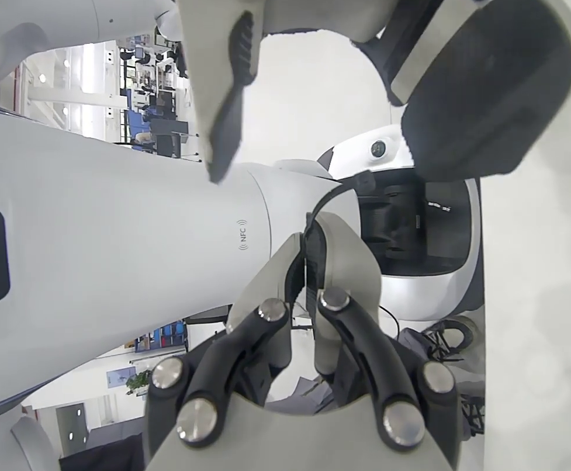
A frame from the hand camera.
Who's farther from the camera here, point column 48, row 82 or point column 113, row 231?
Point column 48, row 82.
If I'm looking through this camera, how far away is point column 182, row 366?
Roughly 7.4 cm.
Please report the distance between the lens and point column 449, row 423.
Roughly 6.1 cm.
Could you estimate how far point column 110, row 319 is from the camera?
Roughly 26.2 cm.
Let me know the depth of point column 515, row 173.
Roughly 23.2 cm.
